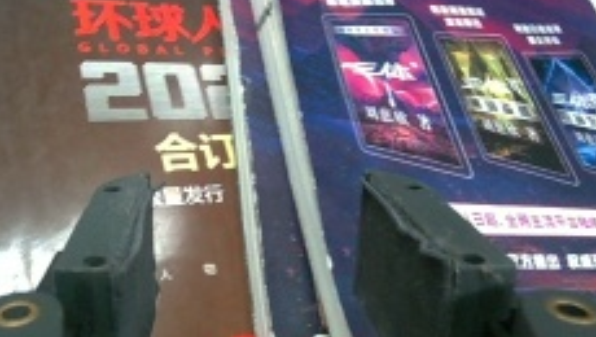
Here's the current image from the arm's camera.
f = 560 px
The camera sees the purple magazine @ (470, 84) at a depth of 21.8 centimeters.
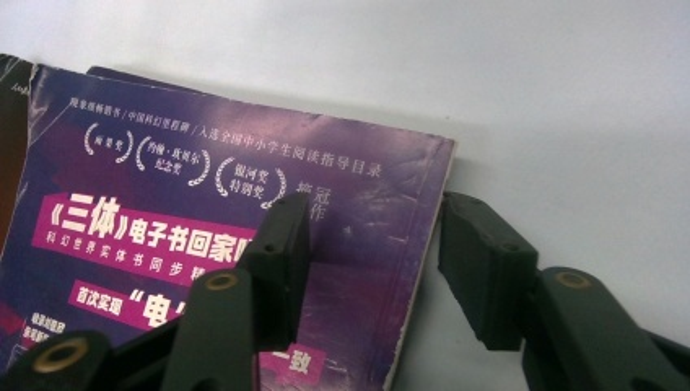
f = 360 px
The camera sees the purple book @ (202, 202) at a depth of 12.9 centimeters.
